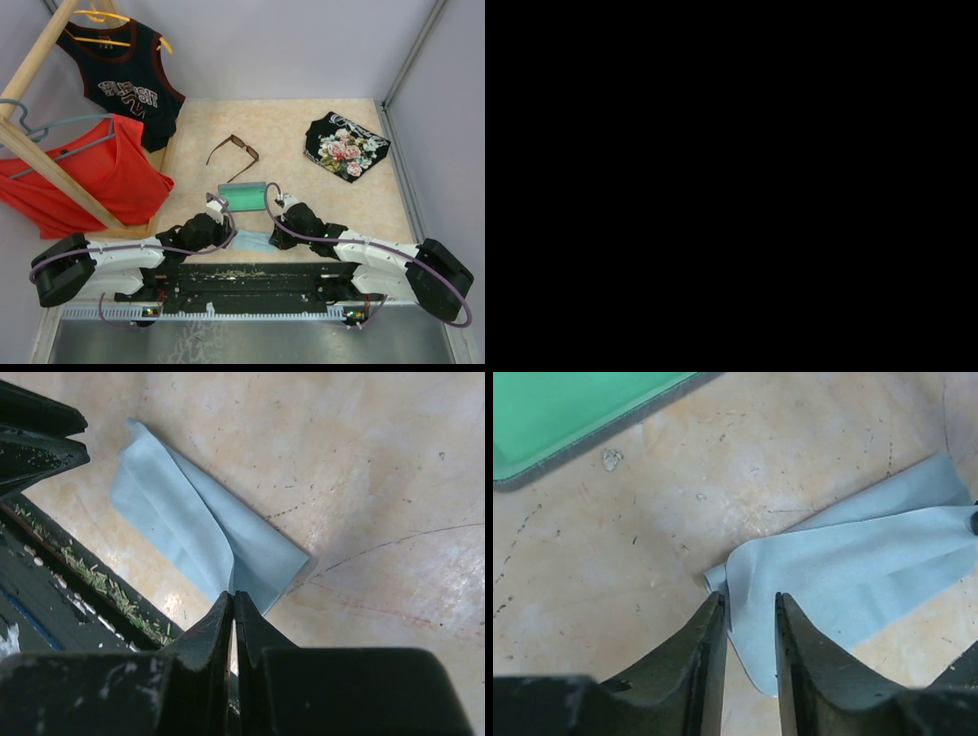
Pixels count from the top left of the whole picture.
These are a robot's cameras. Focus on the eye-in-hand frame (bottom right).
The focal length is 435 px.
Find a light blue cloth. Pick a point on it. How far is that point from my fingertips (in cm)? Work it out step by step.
Where the fingertips would meet: at (751, 605), depth ≈ 14.9 cm
Light blue cloth: at (854, 565), depth ≈ 19.4 cm
Forward = object depth - fingertip depth = 19.4 - 14.9 = 4.5 cm
Right of the fingertips ≈ 4.6 cm
Down from the fingertips ≈ -1.2 cm
Distance = sqrt(forward^2 + right^2 + down^2) = sqrt(4.5^2 + 4.6^2 + (-1.2)^2) = 6.5 cm
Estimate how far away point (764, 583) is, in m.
0.184
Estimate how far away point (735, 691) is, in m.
0.180
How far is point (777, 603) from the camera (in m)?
0.139
